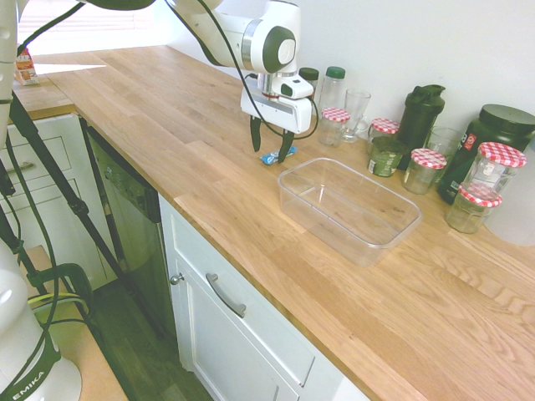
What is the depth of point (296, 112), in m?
0.72
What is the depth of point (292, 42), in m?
0.63
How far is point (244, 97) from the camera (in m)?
0.82
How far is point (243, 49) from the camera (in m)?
0.61
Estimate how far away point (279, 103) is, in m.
0.75
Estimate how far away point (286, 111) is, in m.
0.74
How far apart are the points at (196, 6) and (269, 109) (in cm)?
35.0
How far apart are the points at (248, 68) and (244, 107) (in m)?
0.19
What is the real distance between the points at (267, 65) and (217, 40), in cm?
10.9
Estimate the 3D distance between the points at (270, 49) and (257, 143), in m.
0.30
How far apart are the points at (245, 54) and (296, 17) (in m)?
0.14
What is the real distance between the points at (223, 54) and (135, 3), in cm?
37.5
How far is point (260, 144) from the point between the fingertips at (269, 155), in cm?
4.4
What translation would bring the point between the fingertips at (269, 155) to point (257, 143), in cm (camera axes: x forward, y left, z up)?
0.6, 3.1, 3.4
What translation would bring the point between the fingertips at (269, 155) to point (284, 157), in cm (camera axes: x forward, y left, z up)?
-3.4, -3.8, -0.9
